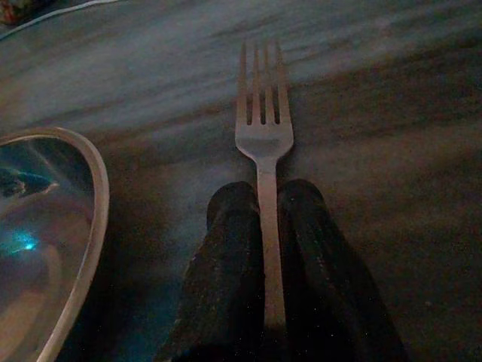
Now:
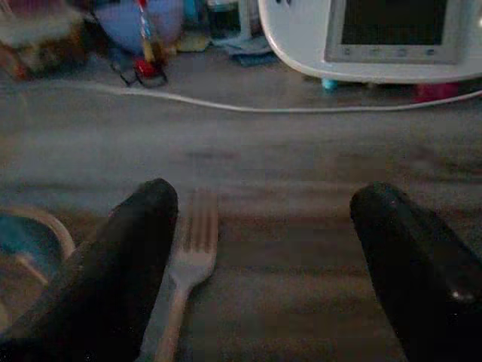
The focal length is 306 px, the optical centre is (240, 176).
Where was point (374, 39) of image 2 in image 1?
out of view
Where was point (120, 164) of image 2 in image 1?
[136, 72]
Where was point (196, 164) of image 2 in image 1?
[227, 43]
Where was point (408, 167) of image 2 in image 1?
out of view
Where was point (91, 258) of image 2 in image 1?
on the gripper
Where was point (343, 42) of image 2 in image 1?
out of view
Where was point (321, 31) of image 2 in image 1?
out of view
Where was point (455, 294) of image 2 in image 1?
on the gripper
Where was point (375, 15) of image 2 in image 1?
out of view
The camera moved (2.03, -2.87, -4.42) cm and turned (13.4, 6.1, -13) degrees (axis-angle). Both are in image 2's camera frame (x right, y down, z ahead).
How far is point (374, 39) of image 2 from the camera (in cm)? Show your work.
Same point in image 1: out of view, so can't triangulate
Depth by eye ≈ 27.2 cm
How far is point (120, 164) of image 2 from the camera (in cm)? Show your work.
Same point in image 1: (136, 72)
Lens distortion: small
With the camera's turn undone = (136, 72) rotated by (-13.4, -6.1, 13) degrees = (124, 121)
Parallax in y = 121 - 164 = -43 px
Pixels from centre = 121 - 176 = -55 px
Depth = (focal length * move down - pixels from centre * move ahead) / parallax = (306 * (-2.87) - (-55) * (-4.42)) / (-43) = (-878.22 - 243.1) / (-43) = -1121.32 / (-43) = 26.1 cm
